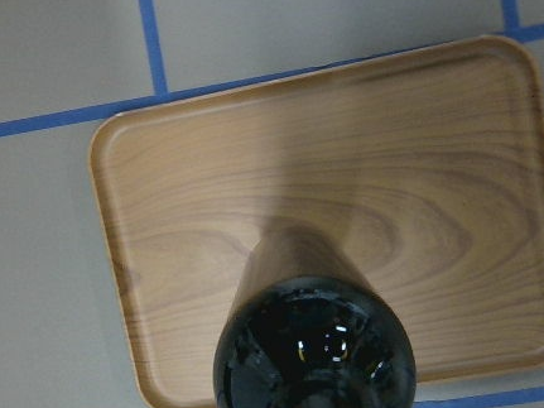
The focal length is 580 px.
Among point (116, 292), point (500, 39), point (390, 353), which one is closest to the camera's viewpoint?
point (390, 353)

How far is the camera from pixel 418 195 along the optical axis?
39.8 centimetres

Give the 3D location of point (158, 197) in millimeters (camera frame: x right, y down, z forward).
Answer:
(-81, -4, 420)

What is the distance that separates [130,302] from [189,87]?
0.523 feet

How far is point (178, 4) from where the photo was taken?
0.416 meters

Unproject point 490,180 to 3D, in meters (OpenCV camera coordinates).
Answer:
(0.147, -0.016, 0.392)

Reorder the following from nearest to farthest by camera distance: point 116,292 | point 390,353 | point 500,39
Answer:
1. point 390,353
2. point 500,39
3. point 116,292

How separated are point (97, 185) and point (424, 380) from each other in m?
0.269

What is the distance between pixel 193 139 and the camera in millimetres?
416

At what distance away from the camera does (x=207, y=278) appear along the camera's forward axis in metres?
0.418

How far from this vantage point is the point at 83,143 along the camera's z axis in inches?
16.82

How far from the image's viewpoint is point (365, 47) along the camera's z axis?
40.2cm

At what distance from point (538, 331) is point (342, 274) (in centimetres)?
24.1

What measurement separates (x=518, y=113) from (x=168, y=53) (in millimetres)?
242

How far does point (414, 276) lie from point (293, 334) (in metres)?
0.226

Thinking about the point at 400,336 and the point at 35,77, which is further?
the point at 35,77

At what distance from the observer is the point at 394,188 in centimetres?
40.0

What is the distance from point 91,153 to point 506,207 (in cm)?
28.9

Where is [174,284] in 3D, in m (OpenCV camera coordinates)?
(-0.070, 0.058, 0.421)

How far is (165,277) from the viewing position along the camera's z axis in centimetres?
42.1

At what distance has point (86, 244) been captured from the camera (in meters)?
0.430

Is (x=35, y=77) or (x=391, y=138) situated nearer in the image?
(x=391, y=138)
